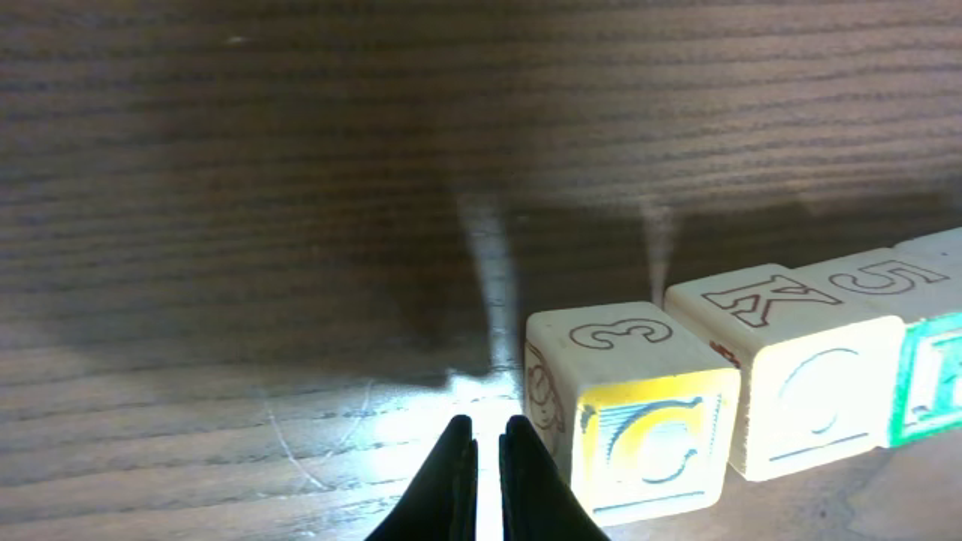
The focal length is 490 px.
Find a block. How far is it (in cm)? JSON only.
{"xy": [629, 385], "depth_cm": 8.0}
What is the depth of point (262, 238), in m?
0.090
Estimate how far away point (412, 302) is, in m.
0.100
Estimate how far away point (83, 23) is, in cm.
7.5
